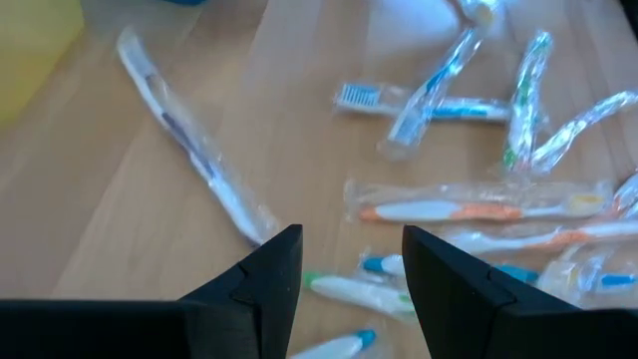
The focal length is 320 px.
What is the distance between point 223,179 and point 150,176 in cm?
4.6

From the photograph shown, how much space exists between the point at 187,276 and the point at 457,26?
13.22 inches

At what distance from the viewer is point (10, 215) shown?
172mm

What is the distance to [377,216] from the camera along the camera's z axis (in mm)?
210

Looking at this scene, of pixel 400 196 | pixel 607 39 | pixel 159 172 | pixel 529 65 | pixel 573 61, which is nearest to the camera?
pixel 159 172

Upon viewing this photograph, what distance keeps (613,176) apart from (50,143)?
420 millimetres

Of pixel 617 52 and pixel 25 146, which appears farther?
pixel 617 52

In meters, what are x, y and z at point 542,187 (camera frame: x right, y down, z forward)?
(0.165, 0.004, 0.239)

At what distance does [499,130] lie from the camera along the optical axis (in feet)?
0.890

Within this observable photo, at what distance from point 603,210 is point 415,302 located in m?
0.234

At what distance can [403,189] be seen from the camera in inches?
8.82

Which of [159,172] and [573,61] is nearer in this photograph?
[159,172]

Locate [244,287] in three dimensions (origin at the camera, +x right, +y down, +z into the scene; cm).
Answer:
(-1.5, 2.1, 6.4)

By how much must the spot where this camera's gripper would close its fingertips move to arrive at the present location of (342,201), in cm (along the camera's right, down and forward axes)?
(0.3, -0.6, 10.4)

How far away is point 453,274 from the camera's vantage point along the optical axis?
72 mm

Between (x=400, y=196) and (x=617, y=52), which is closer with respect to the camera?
(x=400, y=196)

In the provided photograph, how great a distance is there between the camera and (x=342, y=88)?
259mm

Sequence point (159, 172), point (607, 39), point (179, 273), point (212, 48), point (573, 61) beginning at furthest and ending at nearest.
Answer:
point (607, 39)
point (573, 61)
point (212, 48)
point (159, 172)
point (179, 273)

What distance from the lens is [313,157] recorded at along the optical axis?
225 mm

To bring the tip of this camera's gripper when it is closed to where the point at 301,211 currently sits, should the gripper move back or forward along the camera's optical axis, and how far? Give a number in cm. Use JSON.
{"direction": "forward", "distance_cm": 9.6}

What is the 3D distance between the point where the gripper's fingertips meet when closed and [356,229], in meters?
0.099

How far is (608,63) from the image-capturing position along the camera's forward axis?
1.157 ft

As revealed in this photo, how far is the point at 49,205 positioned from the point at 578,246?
335 mm

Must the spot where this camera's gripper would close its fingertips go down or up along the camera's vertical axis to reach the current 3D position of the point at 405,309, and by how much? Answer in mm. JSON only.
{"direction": "down", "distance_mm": 53}

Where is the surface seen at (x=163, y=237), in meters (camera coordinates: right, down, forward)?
(-0.090, 0.031, 0.183)

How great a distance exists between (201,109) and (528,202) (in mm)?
243

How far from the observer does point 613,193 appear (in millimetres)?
259
